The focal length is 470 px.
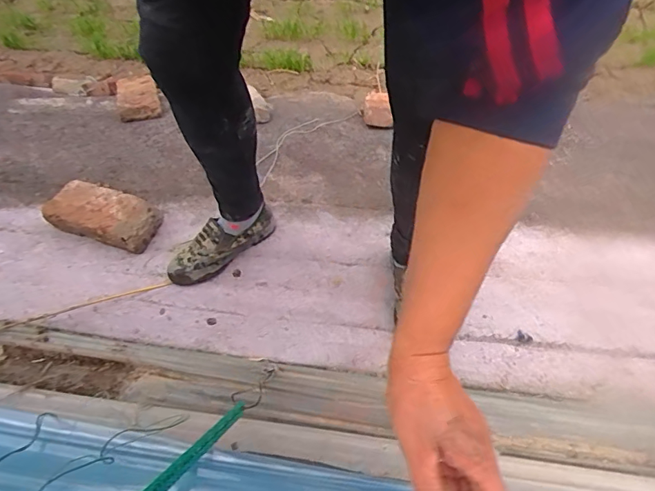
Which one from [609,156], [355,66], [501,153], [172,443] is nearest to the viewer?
[501,153]

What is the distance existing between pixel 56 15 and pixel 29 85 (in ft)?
2.824

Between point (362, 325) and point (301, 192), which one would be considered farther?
point (301, 192)

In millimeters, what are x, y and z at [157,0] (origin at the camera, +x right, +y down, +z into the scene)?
(-199, -287, 544)

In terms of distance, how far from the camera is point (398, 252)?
76.1 centimetres

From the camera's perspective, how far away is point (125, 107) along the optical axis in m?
1.267

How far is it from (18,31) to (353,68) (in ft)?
4.916

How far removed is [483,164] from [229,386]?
552 mm

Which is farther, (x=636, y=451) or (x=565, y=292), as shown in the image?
(x=565, y=292)

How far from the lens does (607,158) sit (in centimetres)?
107.1

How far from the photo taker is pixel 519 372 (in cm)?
72.9

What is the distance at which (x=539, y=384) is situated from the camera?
71.2 cm

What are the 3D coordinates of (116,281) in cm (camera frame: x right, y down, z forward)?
(-42.3, 7.2, 93.2)

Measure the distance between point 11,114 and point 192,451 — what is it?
1287 millimetres

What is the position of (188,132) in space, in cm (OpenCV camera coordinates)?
(-21.5, -17.6, 72.2)

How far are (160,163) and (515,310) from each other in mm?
867

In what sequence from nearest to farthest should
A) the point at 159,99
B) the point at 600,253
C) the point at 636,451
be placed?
1. the point at 636,451
2. the point at 600,253
3. the point at 159,99

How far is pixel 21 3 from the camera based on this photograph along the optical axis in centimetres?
214.6

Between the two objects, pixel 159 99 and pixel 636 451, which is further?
pixel 159 99

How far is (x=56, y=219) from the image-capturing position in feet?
3.326

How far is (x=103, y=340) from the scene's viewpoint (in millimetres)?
805

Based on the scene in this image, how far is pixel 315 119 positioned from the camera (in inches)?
48.44

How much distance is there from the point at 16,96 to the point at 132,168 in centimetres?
60.6
